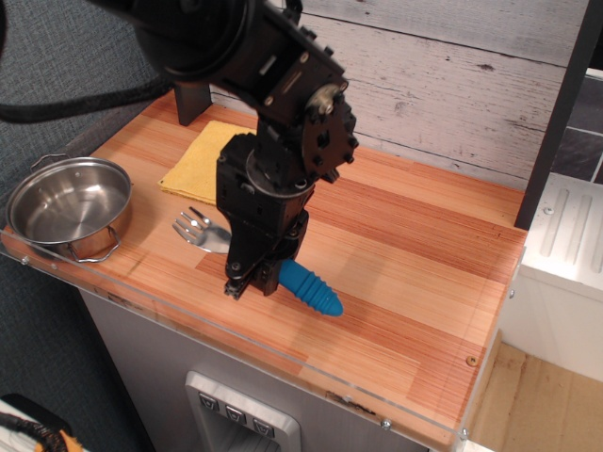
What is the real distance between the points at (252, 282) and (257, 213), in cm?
7.4
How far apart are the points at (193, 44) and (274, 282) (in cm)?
21.7
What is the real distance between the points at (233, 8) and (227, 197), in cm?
16.9
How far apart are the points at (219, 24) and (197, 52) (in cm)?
1.2
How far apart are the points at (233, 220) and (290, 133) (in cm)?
8.3
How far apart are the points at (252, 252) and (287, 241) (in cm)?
6.3
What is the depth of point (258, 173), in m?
0.313
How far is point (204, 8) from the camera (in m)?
0.181
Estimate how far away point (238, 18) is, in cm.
18.6
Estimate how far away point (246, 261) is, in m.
0.332
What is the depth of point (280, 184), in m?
0.306
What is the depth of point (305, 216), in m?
0.376
